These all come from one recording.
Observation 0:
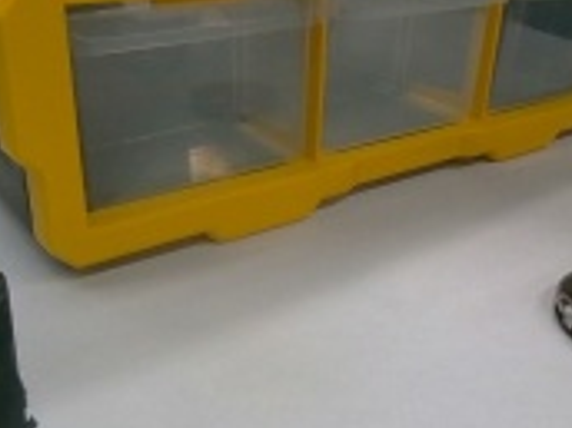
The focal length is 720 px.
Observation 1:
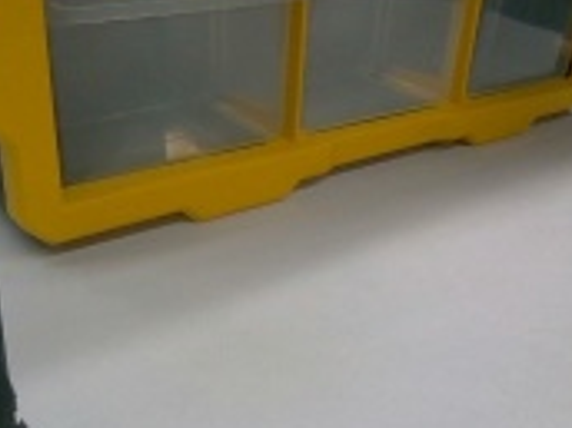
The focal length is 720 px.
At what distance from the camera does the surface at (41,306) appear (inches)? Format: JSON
{"result_in": 10.3}
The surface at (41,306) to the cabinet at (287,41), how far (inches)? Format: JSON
{"result_in": 6.3}
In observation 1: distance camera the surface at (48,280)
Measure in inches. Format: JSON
{"result_in": 11.0}
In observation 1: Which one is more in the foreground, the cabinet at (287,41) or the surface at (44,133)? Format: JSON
{"result": "surface at (44,133)"}
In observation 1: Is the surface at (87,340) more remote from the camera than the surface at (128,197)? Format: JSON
{"result": false}
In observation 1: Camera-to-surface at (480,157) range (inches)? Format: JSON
{"result_in": 16.6}
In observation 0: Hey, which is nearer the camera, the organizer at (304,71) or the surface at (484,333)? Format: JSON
{"result": "surface at (484,333)"}
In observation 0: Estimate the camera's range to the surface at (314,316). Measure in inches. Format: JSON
{"result_in": 11.2}
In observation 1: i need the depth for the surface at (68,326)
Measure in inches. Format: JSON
{"result_in": 9.9}
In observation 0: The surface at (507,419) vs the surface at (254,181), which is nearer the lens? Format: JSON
{"result": "surface at (507,419)"}
